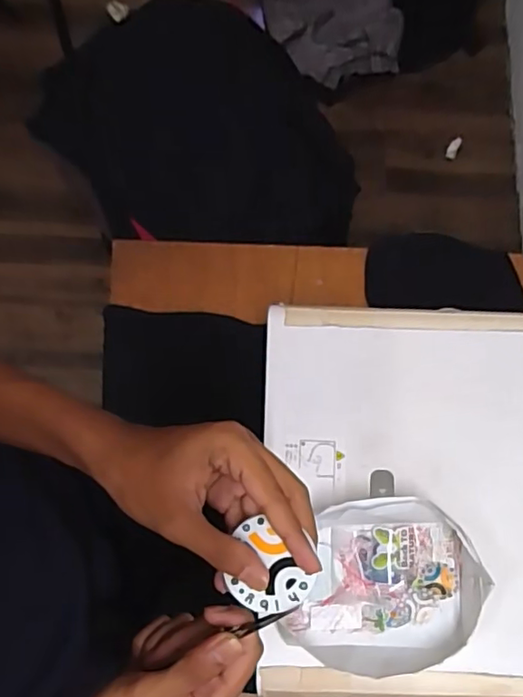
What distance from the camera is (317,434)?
1.881 ft

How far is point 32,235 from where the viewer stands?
1753 millimetres

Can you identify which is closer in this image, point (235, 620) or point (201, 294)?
point (235, 620)

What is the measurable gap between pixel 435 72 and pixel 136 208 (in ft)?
4.05

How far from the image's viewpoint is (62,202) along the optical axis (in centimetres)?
175.4

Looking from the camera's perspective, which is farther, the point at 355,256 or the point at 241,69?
the point at 241,69

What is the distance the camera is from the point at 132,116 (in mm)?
1099

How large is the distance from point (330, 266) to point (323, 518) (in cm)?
41.7

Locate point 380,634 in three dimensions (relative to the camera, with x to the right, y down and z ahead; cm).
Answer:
(11.5, 27.5, 49.4)

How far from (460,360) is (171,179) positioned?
0.72 m

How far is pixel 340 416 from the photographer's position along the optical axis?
584 millimetres

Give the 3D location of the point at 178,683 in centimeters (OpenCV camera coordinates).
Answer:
(-5.0, 19.6, 29.8)

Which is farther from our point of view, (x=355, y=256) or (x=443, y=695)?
(x=355, y=256)

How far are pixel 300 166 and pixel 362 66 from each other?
999 millimetres

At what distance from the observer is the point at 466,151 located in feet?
6.09

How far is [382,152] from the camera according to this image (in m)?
1.88

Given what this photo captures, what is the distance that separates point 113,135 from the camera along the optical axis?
111.2 centimetres

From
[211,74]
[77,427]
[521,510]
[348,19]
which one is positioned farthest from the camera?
[348,19]

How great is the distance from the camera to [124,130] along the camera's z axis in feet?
3.63

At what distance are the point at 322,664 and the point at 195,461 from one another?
0.29 meters

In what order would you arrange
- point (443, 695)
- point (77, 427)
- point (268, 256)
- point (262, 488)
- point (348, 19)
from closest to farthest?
point (262, 488) < point (77, 427) < point (443, 695) < point (268, 256) < point (348, 19)

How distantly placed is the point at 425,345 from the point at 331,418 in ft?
0.41

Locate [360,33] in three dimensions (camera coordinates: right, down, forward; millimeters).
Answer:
(297, -859, 1947)
